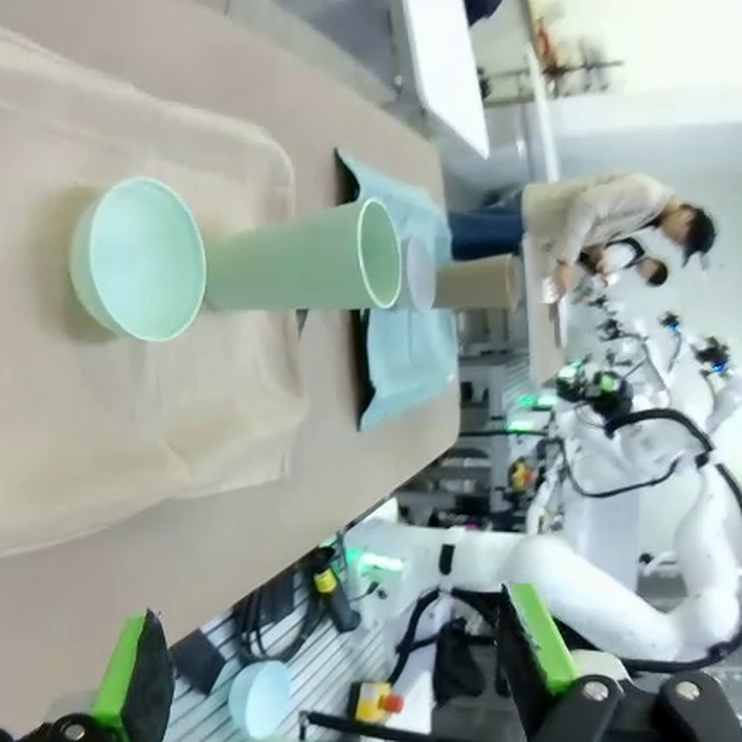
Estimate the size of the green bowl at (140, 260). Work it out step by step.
Physical span ≈ 12.1 cm
Opposite edges: (137, 176), (137, 338)
Span in the image = 338 - 176 = 162 px
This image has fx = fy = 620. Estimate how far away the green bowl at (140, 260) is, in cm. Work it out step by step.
Depth = focal length · physical span / span in the image = 620 · 12.1 / 162 = 46.3 cm
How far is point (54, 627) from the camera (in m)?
0.451
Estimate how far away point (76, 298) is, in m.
0.437
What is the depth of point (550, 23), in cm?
386.0
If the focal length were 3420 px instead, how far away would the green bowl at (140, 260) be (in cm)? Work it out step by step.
Depth = focal length · physical span / span in the image = 3420 · 12.1 / 162 = 255.4 cm
